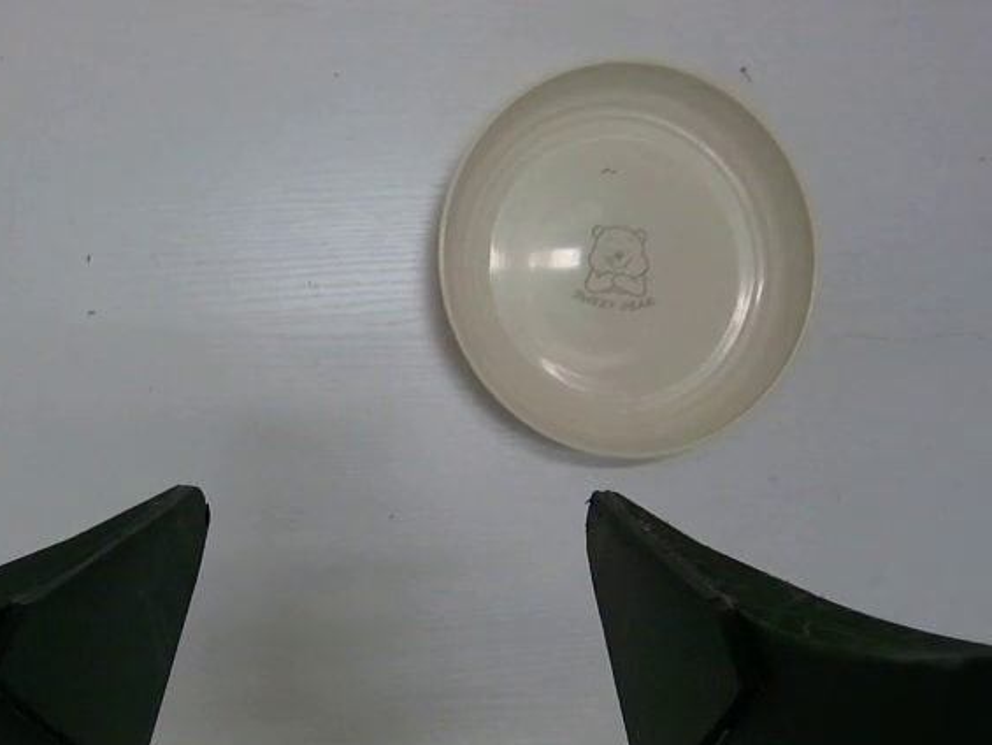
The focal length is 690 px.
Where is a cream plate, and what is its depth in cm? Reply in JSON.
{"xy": [627, 262], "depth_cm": 36.5}
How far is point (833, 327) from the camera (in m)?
0.382
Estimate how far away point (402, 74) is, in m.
0.348
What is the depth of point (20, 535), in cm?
33.4
